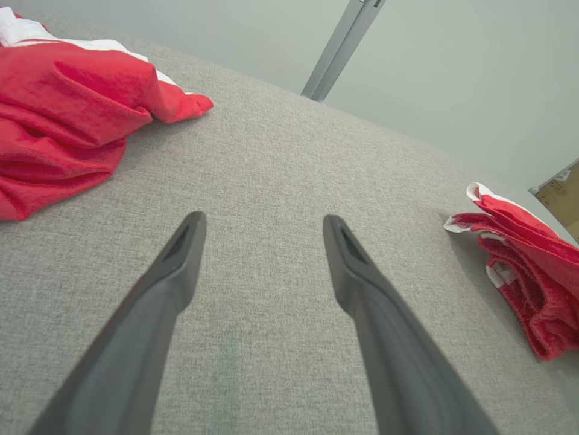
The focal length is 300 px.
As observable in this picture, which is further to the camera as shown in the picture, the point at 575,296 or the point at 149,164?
the point at 575,296

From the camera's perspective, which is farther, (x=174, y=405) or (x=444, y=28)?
(x=444, y=28)

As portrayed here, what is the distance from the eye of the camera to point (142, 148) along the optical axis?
18.8cm

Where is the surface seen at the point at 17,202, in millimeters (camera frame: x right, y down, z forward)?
(-128, -7, 123)

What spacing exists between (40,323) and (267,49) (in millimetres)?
614

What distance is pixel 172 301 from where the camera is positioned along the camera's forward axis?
76 mm

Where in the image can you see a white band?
[503, 275]

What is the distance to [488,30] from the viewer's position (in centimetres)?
64.7

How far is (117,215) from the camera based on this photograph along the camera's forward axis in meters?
0.15

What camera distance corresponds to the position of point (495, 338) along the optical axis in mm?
246

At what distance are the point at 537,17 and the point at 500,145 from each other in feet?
1.20

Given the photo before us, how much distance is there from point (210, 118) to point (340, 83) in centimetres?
53.6

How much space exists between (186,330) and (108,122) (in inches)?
4.33

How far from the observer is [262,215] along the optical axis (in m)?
0.20

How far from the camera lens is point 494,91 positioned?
2.526ft

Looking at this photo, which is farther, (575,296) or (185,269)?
(575,296)

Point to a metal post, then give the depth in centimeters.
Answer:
(339, 48), 62.4 centimeters

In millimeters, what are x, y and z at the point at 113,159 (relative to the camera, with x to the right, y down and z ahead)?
(-104, -34, 161)

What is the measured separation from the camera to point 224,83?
298 millimetres
